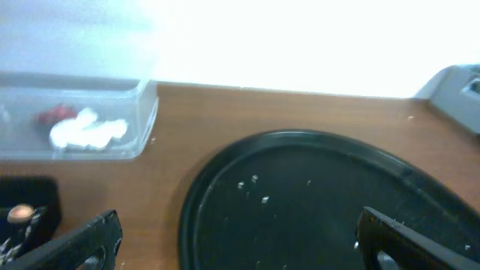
tool tip to the shallow black tray at (327, 175) = 295 millimetres.
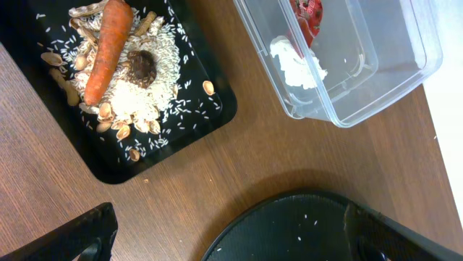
tool tip to the shallow black tray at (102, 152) = 254 millimetres.
